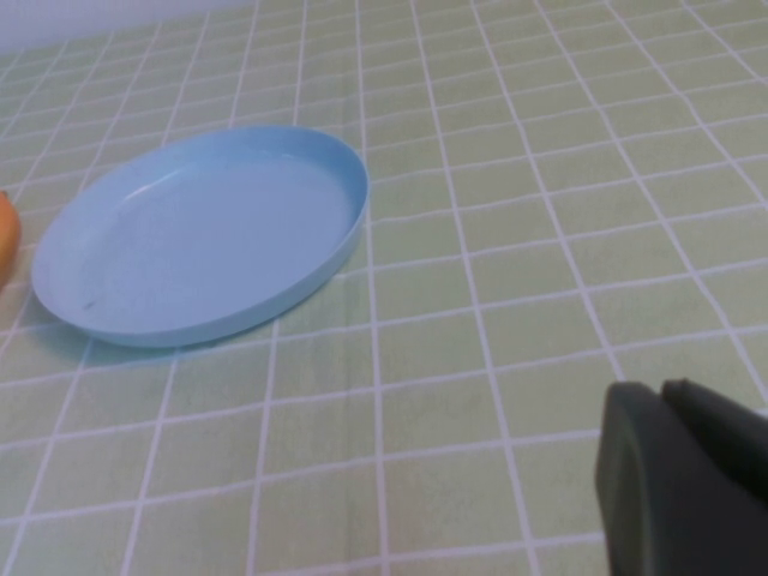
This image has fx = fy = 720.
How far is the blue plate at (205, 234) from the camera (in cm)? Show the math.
Real span ≈ 18.0 cm
Edge pixels: (33, 292), (368, 187)
Apparent span = √((368 − 33)² + (292 − 187)²) = 351 px
Depth = focal length × real span / apparent span = 720 × 18.0 / 351 = 36.9 cm
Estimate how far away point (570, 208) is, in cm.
37.9
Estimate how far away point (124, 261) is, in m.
0.40
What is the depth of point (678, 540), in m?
0.07
